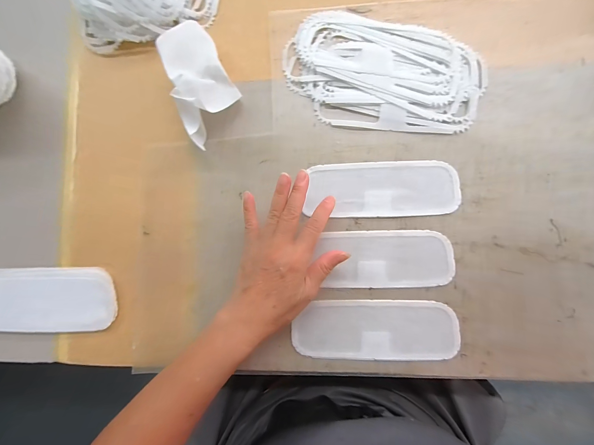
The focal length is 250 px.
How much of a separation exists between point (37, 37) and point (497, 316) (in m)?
1.460

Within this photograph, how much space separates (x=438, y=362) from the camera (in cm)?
29.3

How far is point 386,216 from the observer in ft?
1.014

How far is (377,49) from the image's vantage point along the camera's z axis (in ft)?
1.019

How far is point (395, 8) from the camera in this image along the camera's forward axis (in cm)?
32.2

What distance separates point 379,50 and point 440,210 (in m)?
0.210

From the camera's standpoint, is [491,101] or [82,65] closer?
[491,101]

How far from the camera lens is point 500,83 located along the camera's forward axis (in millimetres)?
308

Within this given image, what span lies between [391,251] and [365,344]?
115 mm

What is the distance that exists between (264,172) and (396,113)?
18.0 cm

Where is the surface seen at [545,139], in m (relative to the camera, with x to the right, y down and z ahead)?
(0.295, -0.098, 0.299)

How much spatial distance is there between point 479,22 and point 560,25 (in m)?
0.088

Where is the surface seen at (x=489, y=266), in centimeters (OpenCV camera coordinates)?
(22.5, 5.1, 29.4)

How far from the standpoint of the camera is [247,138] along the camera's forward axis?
32.9 cm

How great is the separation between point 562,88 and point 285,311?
0.412 meters

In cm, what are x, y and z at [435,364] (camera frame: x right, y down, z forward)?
(16.1, 16.6, 29.3)

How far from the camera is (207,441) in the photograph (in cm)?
28.1

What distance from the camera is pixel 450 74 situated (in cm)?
30.6

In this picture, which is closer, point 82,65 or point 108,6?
point 108,6

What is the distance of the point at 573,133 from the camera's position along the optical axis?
0.296 metres

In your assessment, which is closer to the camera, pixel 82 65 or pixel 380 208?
pixel 380 208
